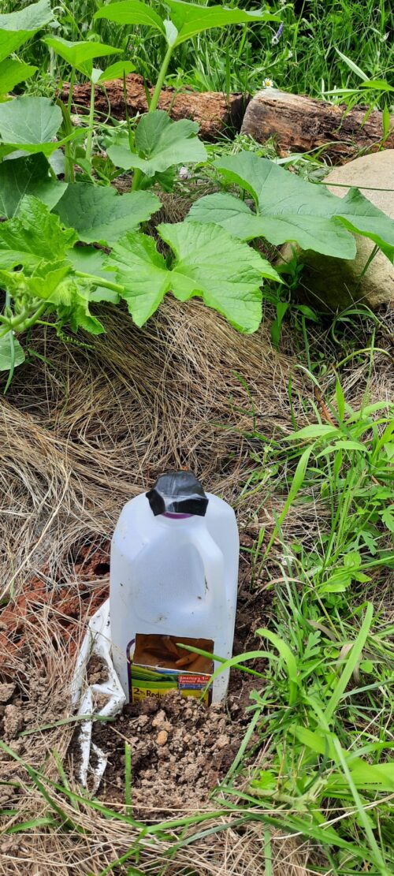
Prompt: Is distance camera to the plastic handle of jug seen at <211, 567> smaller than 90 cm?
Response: no

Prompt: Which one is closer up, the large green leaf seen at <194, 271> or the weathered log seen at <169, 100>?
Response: It looks like the large green leaf is nearer.

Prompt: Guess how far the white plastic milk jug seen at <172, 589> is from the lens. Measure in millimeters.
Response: It's 1135 mm away.

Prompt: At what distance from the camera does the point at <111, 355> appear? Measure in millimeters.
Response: It's roughly 1565 mm from the lens.

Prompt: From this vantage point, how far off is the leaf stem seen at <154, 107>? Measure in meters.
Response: Looks like 1.666 m.

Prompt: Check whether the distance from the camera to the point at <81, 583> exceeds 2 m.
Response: no

